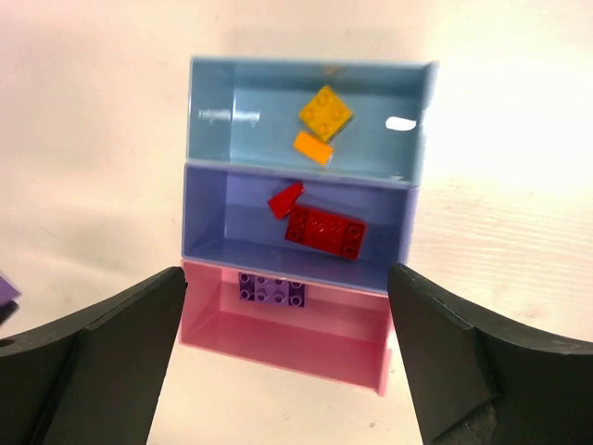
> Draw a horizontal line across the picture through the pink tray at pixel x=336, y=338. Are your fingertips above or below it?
above
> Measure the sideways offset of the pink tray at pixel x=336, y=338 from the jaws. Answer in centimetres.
4.0 cm right
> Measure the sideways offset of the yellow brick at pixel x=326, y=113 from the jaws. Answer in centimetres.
2.8 cm right
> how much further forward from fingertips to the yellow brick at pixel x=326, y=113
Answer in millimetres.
approximately 168 mm
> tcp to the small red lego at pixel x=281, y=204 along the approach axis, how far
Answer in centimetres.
approximately 13.2 cm
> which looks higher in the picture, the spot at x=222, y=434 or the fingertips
the fingertips
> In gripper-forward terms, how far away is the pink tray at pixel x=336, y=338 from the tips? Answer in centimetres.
approximately 5.1 cm
